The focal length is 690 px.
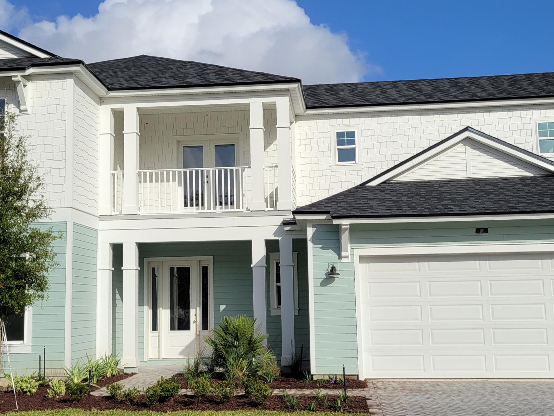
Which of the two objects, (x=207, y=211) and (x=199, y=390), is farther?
(x=207, y=211)

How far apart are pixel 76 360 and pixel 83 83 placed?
203 inches

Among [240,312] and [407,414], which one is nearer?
[407,414]

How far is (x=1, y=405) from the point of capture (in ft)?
32.7

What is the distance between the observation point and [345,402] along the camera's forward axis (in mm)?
9579

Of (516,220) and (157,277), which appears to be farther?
(157,277)

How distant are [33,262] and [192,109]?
5555mm

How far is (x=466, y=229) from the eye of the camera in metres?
12.1

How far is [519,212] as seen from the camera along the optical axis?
38.2 feet

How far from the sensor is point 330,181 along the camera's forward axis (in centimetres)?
1605

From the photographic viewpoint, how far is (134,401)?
985 cm

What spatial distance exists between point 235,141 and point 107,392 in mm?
6909

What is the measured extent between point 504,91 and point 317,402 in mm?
9917

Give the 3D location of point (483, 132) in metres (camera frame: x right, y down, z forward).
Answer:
(4.53, -1.66, 15.46)

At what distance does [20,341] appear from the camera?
11986mm

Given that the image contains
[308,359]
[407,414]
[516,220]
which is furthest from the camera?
[308,359]

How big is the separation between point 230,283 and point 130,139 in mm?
3880

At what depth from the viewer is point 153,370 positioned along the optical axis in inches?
553

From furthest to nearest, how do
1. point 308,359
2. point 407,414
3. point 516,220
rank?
point 308,359, point 516,220, point 407,414

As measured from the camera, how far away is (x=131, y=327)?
1360 centimetres

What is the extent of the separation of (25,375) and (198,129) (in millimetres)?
6802

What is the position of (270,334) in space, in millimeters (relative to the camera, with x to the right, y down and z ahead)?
(-149, 2714, 14830)

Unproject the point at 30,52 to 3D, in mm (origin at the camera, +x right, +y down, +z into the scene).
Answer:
(-4731, -2991, 13079)
